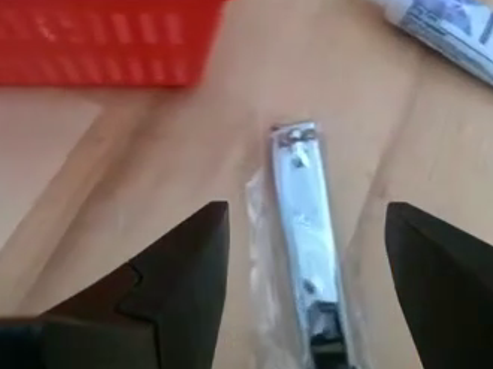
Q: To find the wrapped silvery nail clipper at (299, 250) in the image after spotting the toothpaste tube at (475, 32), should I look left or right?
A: left
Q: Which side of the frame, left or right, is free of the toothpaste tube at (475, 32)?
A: left
